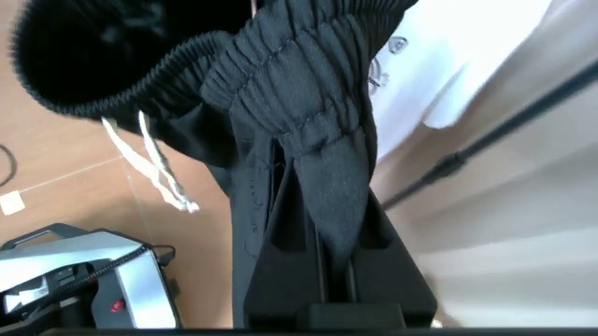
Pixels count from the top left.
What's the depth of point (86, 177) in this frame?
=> 1145 mm
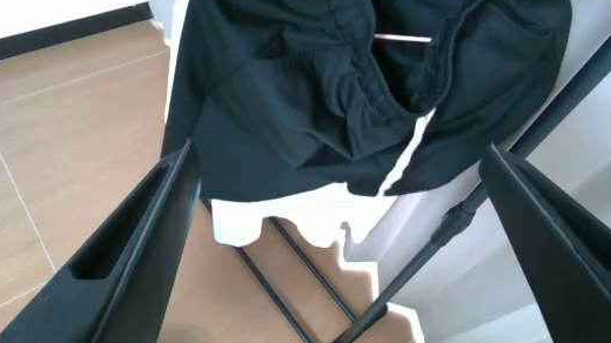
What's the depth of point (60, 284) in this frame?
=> 85 mm
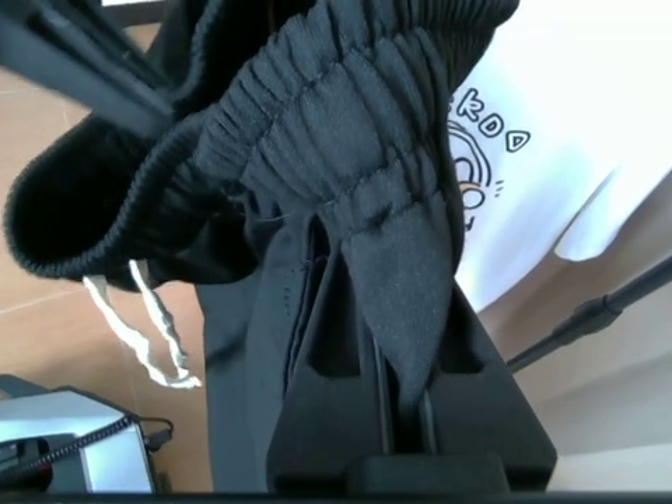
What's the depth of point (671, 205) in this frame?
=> 569 mm
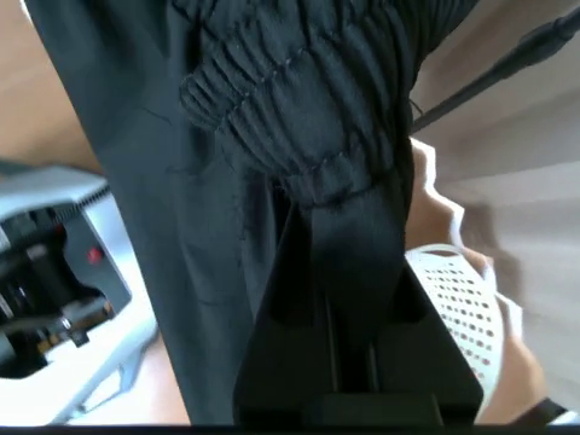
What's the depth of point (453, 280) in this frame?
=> 975 mm
